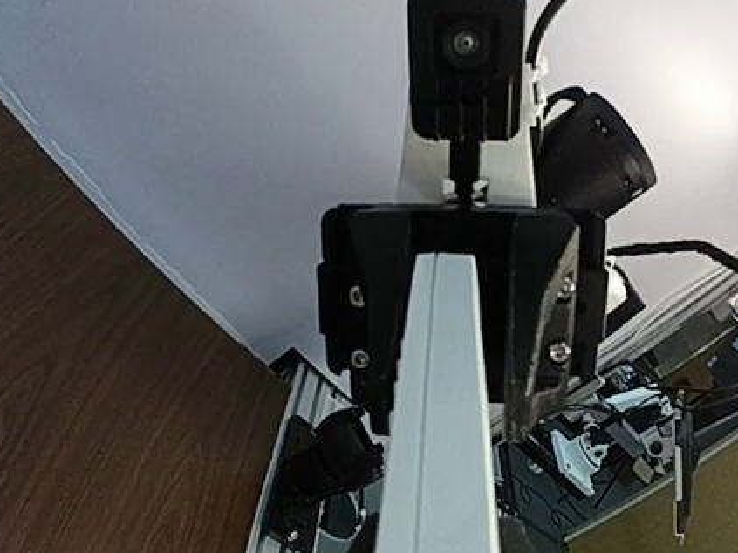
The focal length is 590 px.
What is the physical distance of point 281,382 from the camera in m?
0.81

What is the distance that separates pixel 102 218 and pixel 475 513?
0.74m

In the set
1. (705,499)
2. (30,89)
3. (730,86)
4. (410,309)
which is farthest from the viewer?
(705,499)

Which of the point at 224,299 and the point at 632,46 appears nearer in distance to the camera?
the point at 632,46

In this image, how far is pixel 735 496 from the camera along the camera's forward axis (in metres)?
2.33

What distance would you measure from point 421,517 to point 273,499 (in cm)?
63.6

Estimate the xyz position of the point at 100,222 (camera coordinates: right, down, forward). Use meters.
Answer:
(-0.348, -0.065, 0.706)

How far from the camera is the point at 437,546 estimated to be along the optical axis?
6.5cm

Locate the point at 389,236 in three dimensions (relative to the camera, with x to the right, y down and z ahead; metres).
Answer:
(0.006, -0.012, 0.172)

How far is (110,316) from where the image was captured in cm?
63.3

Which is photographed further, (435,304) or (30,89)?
(30,89)

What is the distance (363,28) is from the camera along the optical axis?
0.65 metres

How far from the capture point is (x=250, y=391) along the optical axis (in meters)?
0.75

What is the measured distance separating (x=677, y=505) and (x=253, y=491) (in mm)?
556

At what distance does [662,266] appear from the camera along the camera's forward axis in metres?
0.75

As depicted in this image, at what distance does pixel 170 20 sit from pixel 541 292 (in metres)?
0.67

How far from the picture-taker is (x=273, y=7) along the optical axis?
64.5 centimetres

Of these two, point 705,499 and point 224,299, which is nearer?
point 224,299

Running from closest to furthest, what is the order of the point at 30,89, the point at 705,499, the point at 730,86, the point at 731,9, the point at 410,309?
the point at 410,309
the point at 731,9
the point at 730,86
the point at 30,89
the point at 705,499

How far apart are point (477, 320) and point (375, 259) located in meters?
0.06

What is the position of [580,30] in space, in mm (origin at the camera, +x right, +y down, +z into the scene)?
(245, -290, 618)

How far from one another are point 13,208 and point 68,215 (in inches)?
3.26

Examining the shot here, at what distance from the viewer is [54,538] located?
1.383ft
